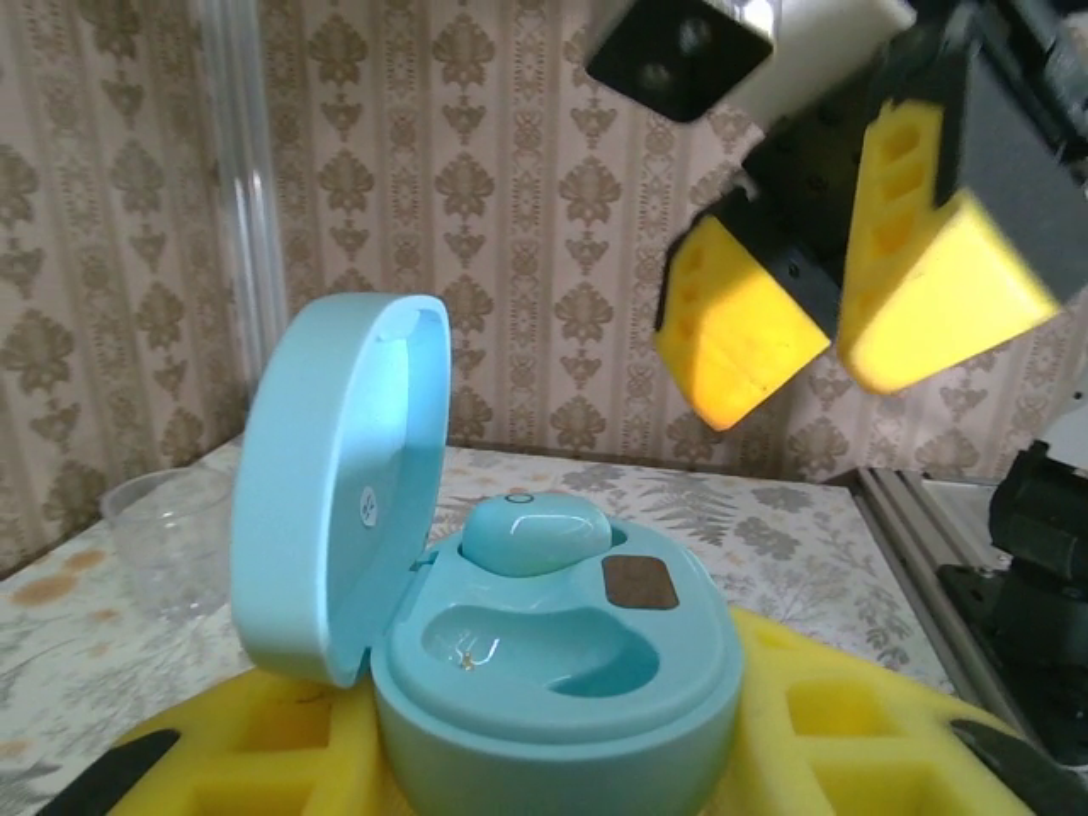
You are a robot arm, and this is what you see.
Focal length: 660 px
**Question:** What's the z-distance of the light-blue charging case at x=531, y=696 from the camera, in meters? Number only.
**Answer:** 0.058

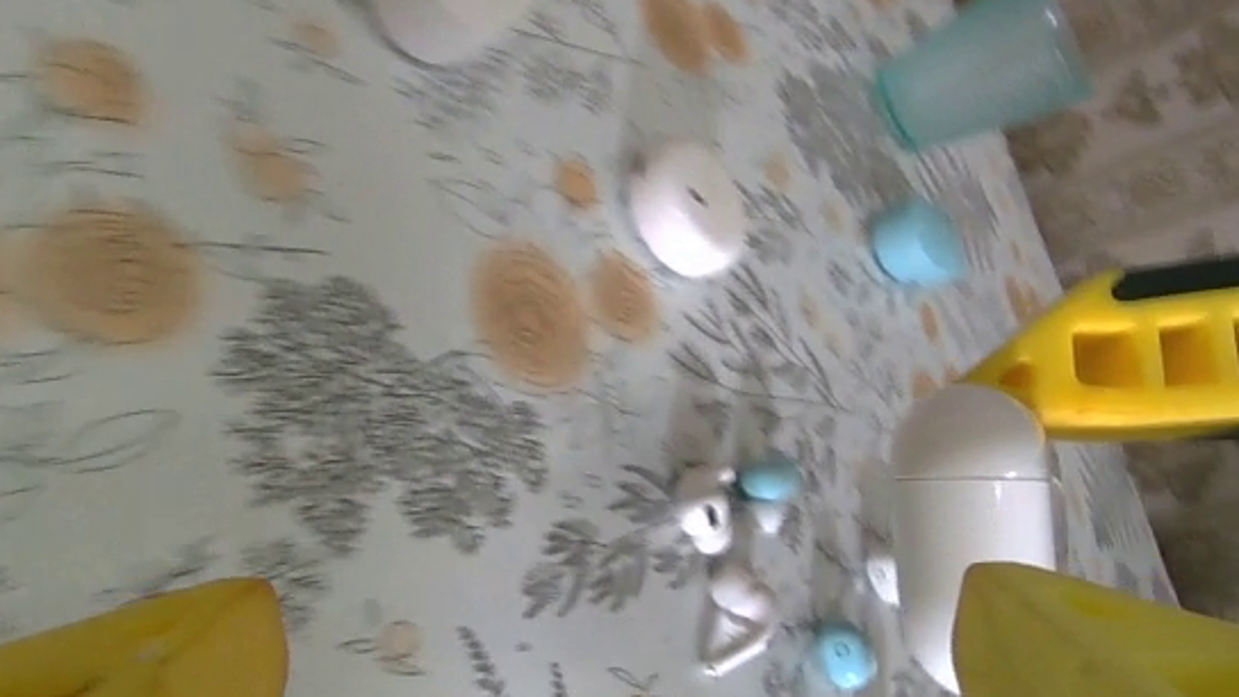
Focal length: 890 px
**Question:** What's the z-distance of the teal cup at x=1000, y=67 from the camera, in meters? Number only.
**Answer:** 0.470

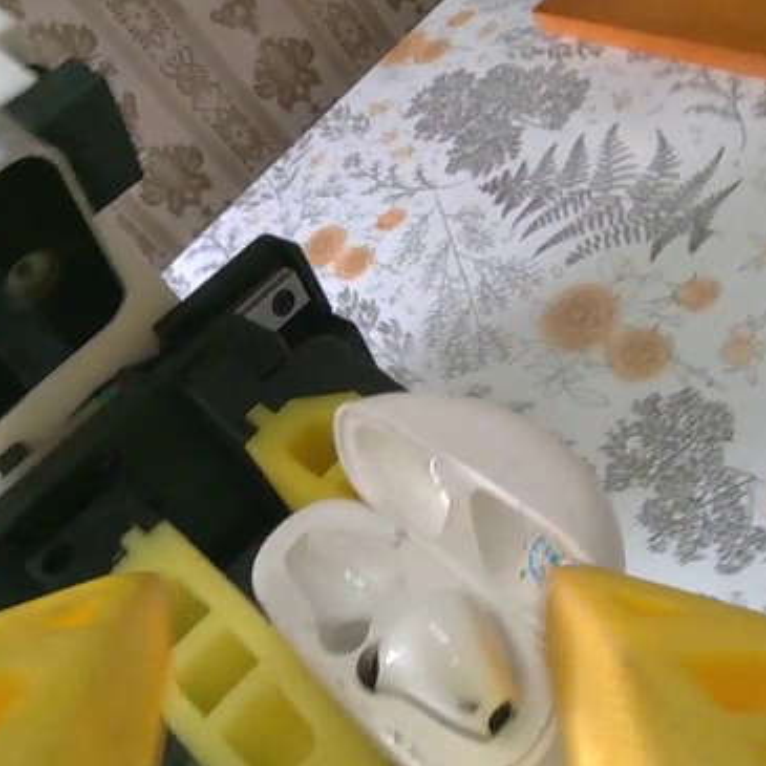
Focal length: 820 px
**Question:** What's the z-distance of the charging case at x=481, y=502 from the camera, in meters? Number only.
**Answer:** 0.099

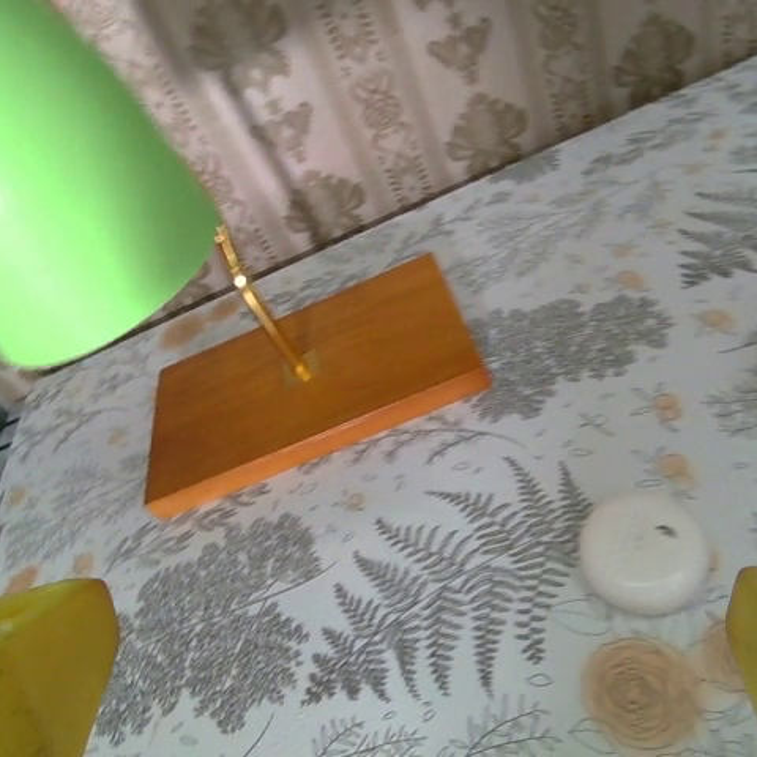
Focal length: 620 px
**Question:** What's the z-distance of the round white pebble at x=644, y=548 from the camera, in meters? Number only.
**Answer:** 0.243

